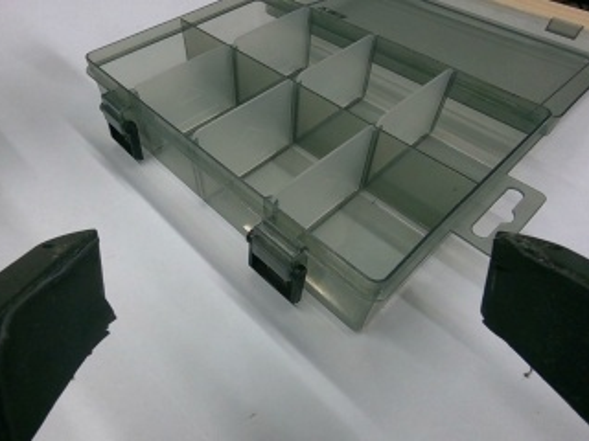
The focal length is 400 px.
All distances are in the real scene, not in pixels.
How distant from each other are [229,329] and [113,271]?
0.06 meters

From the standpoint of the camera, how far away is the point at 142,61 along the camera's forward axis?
0.755ft

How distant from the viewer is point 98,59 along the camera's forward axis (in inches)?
8.23

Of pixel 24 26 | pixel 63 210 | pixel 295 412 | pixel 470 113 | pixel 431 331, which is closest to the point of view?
pixel 295 412

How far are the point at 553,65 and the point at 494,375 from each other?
0.23 meters

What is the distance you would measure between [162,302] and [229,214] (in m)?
0.05

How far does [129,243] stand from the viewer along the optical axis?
181 millimetres

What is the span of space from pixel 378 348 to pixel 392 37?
0.798ft

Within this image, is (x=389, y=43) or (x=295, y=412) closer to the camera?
(x=295, y=412)

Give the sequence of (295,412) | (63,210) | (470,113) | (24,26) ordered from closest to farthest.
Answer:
(295,412) < (63,210) < (470,113) < (24,26)

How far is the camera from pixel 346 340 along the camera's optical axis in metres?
0.16

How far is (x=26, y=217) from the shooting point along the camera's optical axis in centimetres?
18.7

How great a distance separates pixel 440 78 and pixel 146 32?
0.17 meters

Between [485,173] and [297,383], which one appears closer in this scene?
[297,383]

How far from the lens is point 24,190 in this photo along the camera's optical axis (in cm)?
19.8

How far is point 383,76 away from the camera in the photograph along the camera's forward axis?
0.24 meters

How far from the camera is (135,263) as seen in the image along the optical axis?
0.17 m

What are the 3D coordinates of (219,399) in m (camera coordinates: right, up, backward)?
(-0.027, -0.065, -0.142)

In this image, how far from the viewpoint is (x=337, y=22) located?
0.24m

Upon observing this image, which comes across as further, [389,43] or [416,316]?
[389,43]

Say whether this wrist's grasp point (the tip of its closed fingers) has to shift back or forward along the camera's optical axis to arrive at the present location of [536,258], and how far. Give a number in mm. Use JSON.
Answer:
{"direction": "back", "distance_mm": 32}

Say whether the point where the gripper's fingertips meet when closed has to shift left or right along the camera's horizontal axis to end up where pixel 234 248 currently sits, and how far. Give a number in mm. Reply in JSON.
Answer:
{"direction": "left", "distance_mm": 26}

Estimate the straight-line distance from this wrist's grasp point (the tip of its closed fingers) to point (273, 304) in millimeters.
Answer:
62

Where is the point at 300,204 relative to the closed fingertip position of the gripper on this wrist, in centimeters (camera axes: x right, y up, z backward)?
(0.4, 1.3, -5.5)

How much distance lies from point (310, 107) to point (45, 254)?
0.15m

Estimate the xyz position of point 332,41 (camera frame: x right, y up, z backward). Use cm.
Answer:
(2.3, 11.1, -25.0)

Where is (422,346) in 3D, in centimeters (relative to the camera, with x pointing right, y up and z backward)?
(4.9, -4.9, -16.0)
